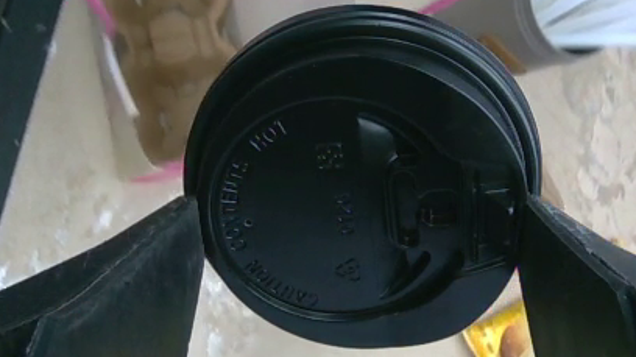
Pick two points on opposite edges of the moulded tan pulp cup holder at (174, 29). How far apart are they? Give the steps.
Real size: about 8.7 cm
Opposite edges: (115, 44), (223, 17)
Size in pixels = sqrt((223 - 115)^2 + (44 - 17)^2) = 111 px
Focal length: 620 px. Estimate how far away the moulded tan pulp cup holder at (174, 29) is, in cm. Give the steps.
Distance from the camera = focal length * real size / size in pixels = 620 * 8.7 / 111 = 48.6 cm
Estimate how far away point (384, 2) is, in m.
0.625
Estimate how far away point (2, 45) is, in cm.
47.3
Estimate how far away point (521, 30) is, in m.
0.526
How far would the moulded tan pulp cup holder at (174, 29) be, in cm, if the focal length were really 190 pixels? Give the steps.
Distance from the camera = focal length * real size / size in pixels = 190 * 8.7 / 111 = 14.9 cm
